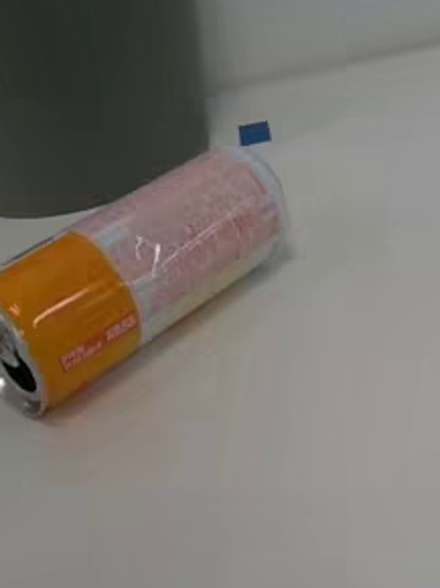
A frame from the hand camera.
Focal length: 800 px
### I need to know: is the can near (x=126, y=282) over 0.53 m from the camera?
No.

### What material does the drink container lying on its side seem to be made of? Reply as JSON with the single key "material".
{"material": "metal"}

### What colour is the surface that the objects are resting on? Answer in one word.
White

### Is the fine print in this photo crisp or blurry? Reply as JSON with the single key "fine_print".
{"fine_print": "blurry"}

